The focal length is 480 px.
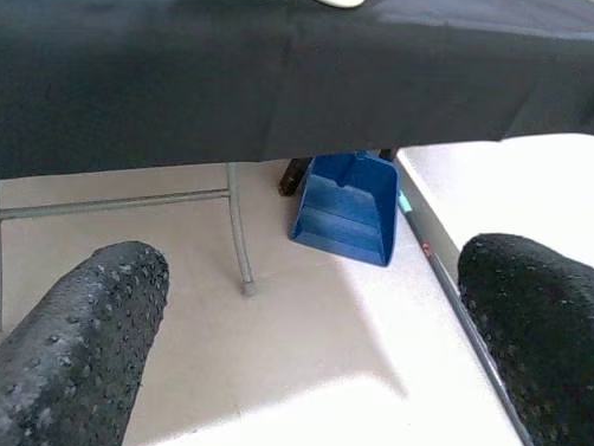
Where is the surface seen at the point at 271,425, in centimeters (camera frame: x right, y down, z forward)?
(-4.4, 34.9, 84.8)

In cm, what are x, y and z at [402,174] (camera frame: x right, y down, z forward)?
(24.3, -11.1, 112.8)

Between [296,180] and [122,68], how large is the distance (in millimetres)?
769

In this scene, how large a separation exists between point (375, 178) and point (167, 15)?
86.0 cm

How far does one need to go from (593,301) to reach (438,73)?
33.8 centimetres

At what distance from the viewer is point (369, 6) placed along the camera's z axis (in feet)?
1.056

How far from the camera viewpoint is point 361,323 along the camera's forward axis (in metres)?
1.007

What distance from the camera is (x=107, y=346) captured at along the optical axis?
0.227 ft

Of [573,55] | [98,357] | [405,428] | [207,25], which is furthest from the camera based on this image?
[405,428]

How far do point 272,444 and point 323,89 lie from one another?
68.5 centimetres

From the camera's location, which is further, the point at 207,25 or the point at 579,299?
the point at 207,25

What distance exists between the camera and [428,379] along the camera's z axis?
3.235 ft

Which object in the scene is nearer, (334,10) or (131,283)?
(131,283)

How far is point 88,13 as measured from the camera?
236mm

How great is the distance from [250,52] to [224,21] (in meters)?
0.023

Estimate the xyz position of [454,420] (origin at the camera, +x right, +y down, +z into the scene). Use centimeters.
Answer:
(30.2, 37.8, 95.0)

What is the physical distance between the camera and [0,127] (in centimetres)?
24.7

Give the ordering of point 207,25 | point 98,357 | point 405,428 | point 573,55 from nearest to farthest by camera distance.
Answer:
point 98,357, point 207,25, point 573,55, point 405,428

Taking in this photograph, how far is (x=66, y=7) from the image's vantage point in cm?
23.2

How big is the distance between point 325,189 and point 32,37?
2.862 ft

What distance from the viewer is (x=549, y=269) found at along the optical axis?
0.263 feet

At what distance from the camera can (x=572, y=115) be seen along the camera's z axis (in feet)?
1.681

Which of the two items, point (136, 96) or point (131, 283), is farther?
point (136, 96)
